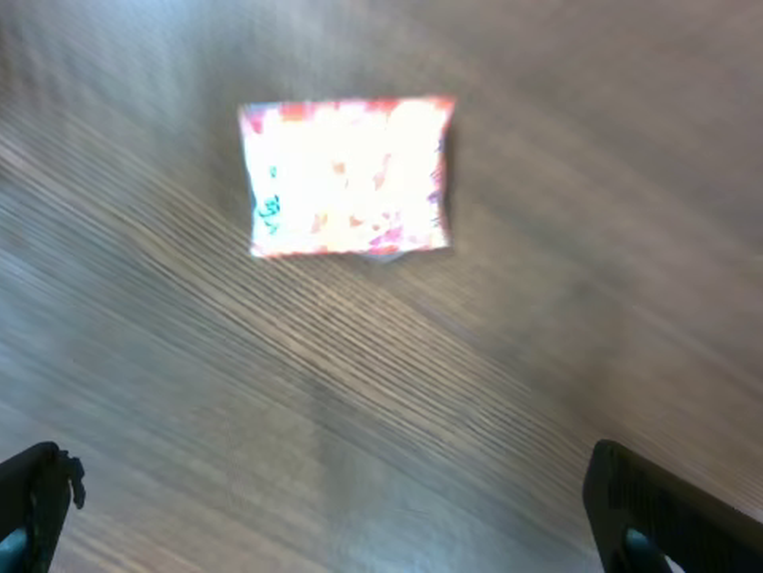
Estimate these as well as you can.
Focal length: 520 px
Q1. how wide the small red packet is?
A. 15.9 cm B. 7.8 cm
A1. B. 7.8 cm

